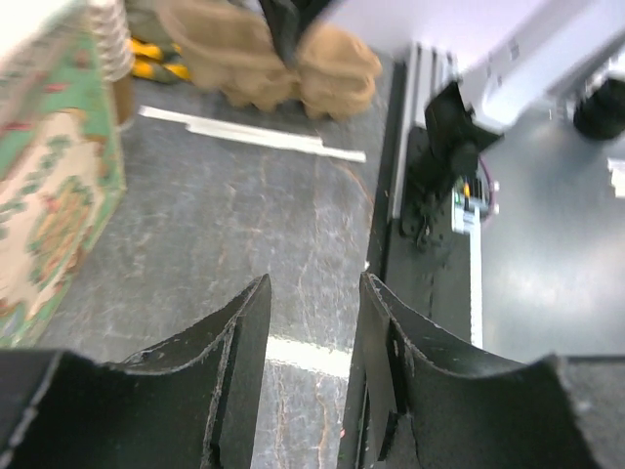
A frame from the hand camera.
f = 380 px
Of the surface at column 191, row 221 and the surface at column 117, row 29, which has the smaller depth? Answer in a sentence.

Of the two, the surface at column 191, row 221 and the surface at column 117, row 29, the one nearest the camera is the surface at column 117, row 29.

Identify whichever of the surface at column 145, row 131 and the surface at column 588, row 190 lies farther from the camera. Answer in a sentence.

Seen from the camera, of the surface at column 145, row 131 and the surface at column 588, row 190 the further one is the surface at column 588, row 190.

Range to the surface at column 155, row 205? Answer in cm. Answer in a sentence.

In camera coordinates, the surface at column 155, row 205 has a depth of 44.2 centimeters.

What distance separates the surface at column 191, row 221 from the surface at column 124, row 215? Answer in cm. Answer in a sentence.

The segment joining the surface at column 191, row 221 and the surface at column 124, row 215 has a length of 7.3 centimeters.

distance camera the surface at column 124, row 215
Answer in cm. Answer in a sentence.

The camera sees the surface at column 124, row 215 at a depth of 42.8 centimeters.

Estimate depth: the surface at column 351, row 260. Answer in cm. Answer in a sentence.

Along the camera's viewing axis, the surface at column 351, row 260 is 46.6 centimeters out.

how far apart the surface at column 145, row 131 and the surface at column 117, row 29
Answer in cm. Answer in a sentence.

The distance separating the surface at column 145, row 131 and the surface at column 117, row 29 is roughly 13.6 centimeters.

